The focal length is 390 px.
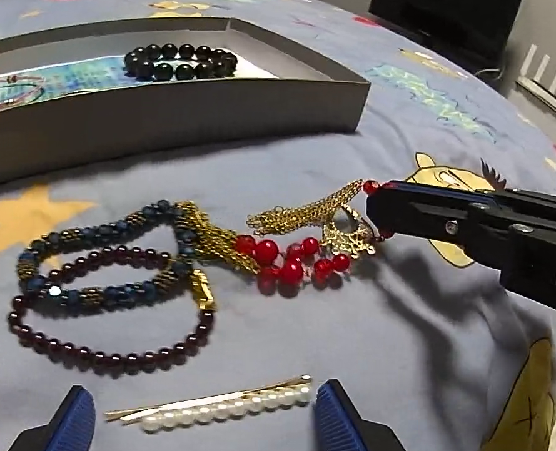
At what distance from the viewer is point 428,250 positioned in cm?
19.3

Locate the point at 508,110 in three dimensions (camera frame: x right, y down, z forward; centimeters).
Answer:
(43.4, -22.9, 60.9)

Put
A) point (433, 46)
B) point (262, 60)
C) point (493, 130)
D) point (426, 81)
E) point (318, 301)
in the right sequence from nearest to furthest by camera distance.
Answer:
point (318, 301), point (262, 60), point (493, 130), point (426, 81), point (433, 46)

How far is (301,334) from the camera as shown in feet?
0.455

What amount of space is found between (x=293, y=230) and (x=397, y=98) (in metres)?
0.267

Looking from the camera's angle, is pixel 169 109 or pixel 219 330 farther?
pixel 169 109

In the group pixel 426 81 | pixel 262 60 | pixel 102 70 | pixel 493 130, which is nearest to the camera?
pixel 102 70

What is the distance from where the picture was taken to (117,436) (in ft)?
0.305

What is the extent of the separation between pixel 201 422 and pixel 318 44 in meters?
0.496

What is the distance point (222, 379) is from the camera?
11.8 centimetres

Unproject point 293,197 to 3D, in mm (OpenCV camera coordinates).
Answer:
(8, -13, 183)

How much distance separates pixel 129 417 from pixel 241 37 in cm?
33.6

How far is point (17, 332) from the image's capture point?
0.340ft

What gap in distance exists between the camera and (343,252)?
0.550ft

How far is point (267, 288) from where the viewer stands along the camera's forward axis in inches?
5.89

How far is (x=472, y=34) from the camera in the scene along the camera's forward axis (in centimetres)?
129.3

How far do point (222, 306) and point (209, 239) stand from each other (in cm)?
2.8

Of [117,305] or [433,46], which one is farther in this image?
[433,46]

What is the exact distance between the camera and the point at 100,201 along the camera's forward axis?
0.496ft

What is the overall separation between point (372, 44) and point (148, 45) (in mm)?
458

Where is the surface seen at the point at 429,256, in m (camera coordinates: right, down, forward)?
(0.080, 0.013, 0.190)

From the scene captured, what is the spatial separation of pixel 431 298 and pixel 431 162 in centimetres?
11.8
